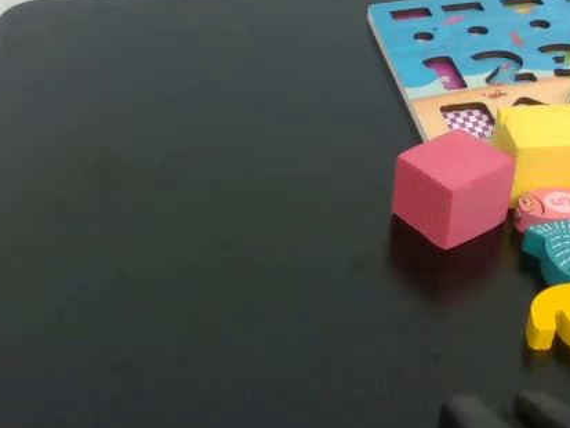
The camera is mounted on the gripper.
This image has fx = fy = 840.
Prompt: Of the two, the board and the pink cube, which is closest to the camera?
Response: The pink cube.

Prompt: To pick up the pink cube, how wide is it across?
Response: About 60 mm.

